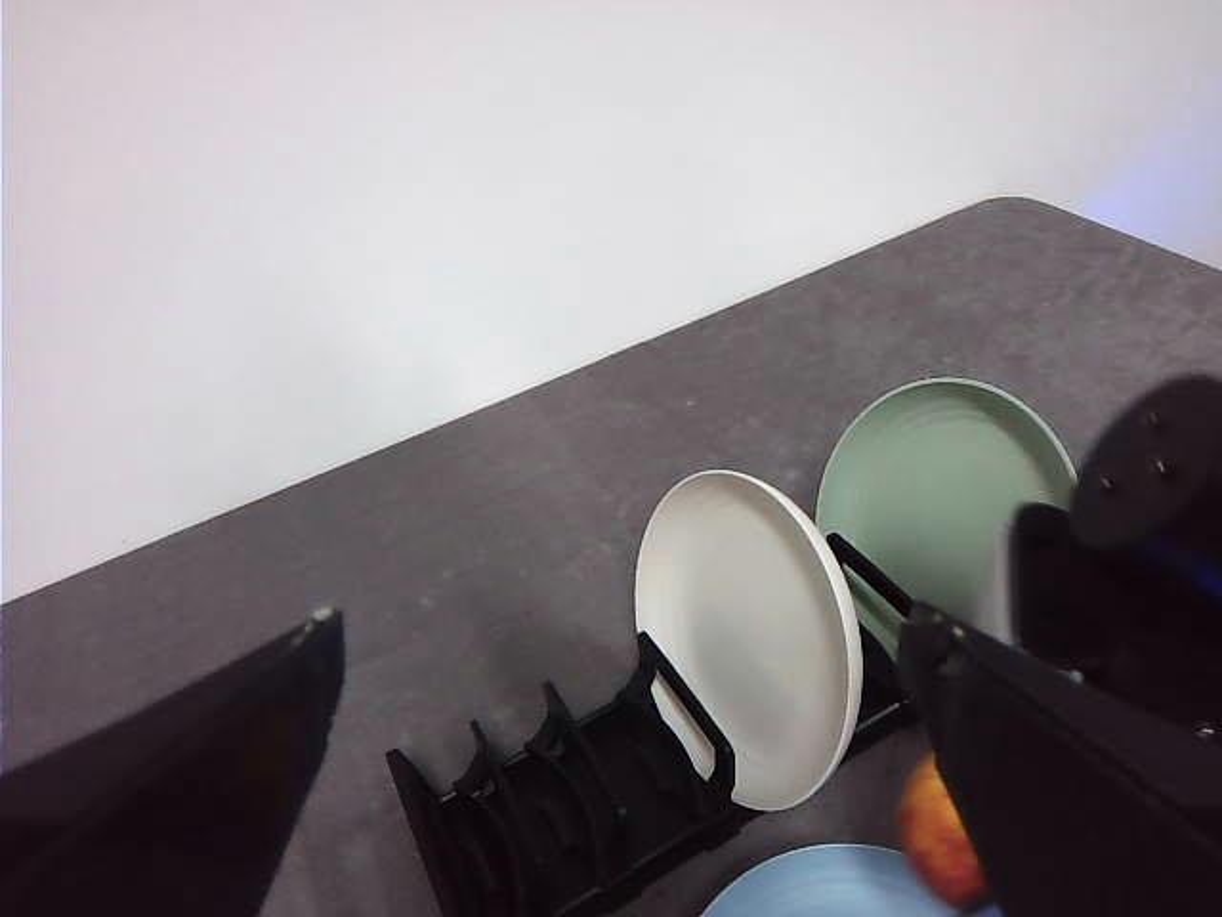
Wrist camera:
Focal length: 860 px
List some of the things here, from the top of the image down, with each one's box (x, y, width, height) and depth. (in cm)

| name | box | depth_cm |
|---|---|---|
| green plate | [815, 378, 260, 277] | 60.2 |
| white plate | [636, 470, 227, 340] | 54.3 |
| black dish rack | [386, 629, 527, 288] | 54.3 |

